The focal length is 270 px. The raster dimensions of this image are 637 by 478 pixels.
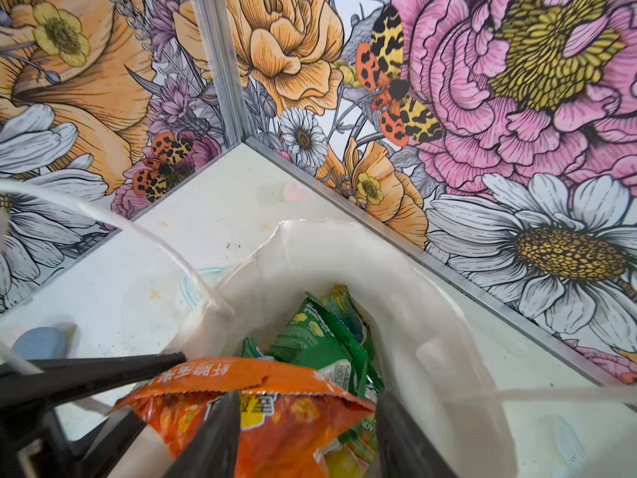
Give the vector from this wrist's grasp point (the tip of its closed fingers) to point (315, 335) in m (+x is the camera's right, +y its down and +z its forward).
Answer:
(0.002, 0.020, 0.127)

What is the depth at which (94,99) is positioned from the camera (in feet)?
1.351

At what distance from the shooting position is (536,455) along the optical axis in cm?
34.1

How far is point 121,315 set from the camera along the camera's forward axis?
40.8 centimetres

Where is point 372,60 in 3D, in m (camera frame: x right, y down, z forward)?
(0.070, -0.218, 0.367)

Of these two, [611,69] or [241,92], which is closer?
[611,69]

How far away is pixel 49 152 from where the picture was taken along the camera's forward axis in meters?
0.397

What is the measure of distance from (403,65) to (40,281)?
0.689 m

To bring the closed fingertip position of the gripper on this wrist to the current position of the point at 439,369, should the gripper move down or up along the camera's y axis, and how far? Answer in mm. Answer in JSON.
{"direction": "down", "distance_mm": 25}

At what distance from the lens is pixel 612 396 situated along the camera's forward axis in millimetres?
385

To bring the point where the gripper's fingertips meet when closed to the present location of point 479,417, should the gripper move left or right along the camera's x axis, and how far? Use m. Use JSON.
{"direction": "right", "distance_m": 0.092}

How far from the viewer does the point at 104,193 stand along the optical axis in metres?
0.492

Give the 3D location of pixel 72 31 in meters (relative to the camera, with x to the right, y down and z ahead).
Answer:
(-0.329, -0.260, 0.359)

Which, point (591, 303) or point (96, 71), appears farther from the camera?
point (96, 71)

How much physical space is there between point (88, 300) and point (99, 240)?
16.0 centimetres

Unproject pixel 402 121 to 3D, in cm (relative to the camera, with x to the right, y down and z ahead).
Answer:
(11.7, -15.3, 38.9)

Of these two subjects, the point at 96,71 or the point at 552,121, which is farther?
the point at 96,71

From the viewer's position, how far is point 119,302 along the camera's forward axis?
0.419 meters

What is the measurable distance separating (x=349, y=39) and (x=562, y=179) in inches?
11.77

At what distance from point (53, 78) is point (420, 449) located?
21.83 inches

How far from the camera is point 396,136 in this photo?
16.07 inches

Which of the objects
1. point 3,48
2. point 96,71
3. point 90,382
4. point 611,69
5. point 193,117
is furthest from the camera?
point 193,117

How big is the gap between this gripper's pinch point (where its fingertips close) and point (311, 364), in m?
0.115

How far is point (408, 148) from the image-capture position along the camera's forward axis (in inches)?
16.05

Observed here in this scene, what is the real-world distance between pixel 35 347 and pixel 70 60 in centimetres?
37.7

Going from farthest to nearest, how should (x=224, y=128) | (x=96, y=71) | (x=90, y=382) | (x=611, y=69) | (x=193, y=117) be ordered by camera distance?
(x=224, y=128)
(x=193, y=117)
(x=96, y=71)
(x=611, y=69)
(x=90, y=382)

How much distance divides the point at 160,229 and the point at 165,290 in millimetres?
123
